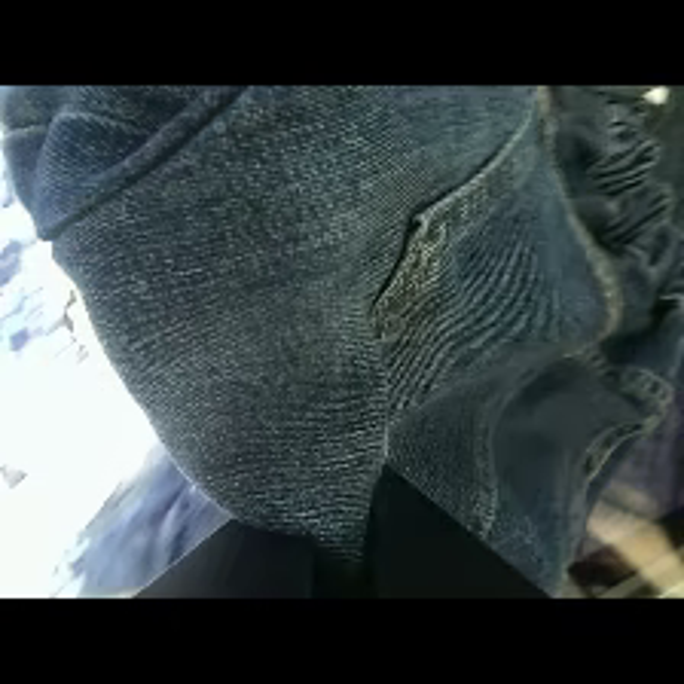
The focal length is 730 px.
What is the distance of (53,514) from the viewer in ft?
1.047

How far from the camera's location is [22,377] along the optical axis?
1.010ft

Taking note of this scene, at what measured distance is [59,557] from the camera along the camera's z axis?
322 millimetres

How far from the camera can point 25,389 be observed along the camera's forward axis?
1.014ft

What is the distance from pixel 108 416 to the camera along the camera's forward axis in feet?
1.051

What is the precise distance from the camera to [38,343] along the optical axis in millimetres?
308

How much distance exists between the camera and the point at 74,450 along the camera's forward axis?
1.044ft

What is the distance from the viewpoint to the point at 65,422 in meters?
0.316

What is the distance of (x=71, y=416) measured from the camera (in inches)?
12.44
